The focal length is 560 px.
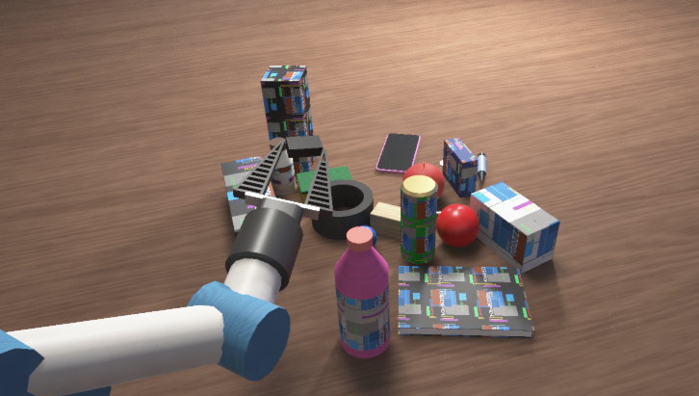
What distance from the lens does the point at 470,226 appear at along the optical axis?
2.800ft

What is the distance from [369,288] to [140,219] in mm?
527

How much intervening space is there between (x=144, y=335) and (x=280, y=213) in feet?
0.68

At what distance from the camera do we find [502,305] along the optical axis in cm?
76.7

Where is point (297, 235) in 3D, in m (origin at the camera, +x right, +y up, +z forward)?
(-0.060, -0.043, 0.647)

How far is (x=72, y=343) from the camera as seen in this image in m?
0.46

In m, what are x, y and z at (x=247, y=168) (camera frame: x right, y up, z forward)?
(-0.178, 0.052, 0.985)

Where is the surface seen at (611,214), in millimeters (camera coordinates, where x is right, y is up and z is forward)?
(437, -27, 940)

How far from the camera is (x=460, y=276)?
0.82m

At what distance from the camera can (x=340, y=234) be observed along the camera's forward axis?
0.92 meters

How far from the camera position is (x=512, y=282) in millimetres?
802

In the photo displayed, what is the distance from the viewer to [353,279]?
2.149 ft

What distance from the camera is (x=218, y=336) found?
0.53 m

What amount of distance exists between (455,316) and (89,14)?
6.126ft

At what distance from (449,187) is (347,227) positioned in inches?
9.10

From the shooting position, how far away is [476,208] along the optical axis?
0.88 meters

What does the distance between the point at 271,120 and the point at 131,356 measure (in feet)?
2.01

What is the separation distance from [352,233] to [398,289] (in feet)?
0.68
